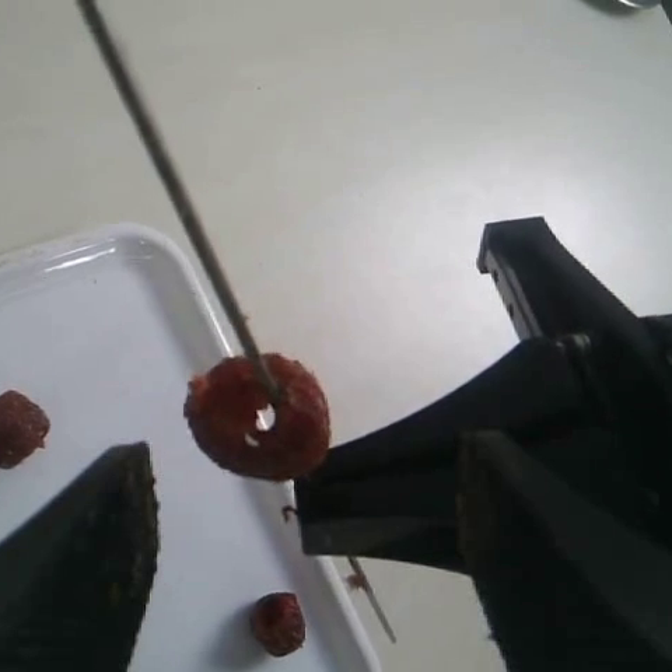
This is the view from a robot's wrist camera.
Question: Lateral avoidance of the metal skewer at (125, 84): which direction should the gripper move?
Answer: right

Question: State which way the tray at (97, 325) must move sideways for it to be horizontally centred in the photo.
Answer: right

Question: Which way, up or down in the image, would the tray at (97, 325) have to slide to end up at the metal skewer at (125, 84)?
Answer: up

